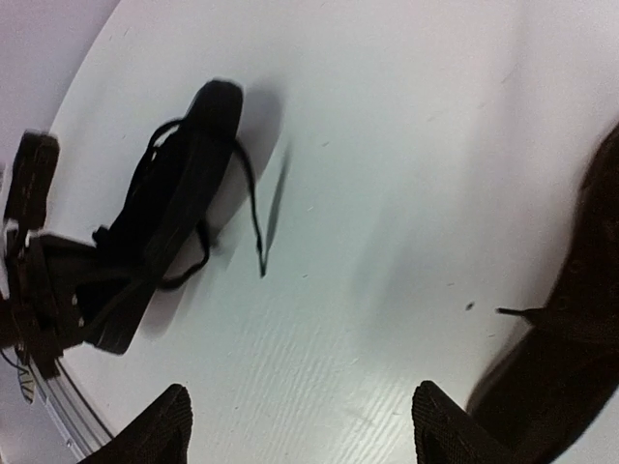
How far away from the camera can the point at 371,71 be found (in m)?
0.24

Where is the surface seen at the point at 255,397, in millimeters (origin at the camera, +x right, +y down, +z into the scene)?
(-36, 126, 232)

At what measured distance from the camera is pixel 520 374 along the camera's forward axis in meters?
0.13

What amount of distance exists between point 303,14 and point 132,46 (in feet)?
1.04

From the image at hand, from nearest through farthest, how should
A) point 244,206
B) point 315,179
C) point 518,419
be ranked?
point 518,419, point 315,179, point 244,206

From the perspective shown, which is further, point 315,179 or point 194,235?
point 194,235

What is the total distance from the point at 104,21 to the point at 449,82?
0.74 metres

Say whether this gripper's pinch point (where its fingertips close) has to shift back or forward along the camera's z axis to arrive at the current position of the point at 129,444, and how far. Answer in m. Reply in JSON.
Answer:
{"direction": "back", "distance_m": 0.035}

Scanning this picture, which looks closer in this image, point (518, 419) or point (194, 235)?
point (518, 419)

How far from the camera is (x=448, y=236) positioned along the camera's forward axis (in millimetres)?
197

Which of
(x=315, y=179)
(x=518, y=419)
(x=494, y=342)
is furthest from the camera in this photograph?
(x=315, y=179)

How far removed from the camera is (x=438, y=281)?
0.638 ft

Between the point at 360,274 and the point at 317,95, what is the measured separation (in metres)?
0.15

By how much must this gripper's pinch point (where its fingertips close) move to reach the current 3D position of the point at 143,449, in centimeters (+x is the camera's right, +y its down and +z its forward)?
(-4.0, 0.0, -3.3)

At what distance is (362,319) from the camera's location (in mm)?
211

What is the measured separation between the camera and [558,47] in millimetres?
176

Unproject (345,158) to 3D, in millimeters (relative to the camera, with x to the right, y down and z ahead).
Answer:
(31, -54, 237)

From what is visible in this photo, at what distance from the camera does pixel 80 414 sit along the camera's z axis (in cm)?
31.6

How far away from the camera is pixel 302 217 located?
0.797ft

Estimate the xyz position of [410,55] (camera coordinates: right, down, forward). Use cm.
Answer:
(8.5, -14.0, 22.9)

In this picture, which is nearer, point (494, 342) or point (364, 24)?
point (494, 342)

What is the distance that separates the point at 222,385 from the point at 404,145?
23.0cm

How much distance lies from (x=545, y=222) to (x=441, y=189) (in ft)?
0.24

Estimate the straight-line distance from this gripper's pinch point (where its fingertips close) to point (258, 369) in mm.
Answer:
154

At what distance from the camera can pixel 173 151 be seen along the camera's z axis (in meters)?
0.23

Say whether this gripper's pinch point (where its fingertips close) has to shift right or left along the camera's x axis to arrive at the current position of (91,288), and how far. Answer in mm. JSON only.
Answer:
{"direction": "left", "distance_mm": 137}

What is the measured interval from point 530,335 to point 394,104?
0.18 m
